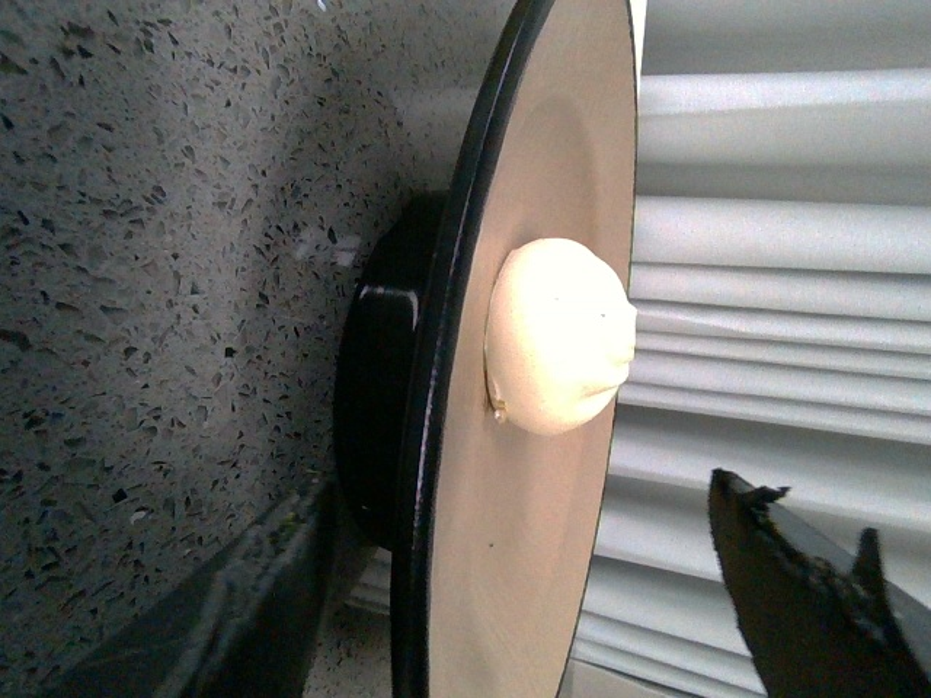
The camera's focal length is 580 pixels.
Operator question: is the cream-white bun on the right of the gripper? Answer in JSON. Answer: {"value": true}
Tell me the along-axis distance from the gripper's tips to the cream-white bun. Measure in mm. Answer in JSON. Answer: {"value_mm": 55}
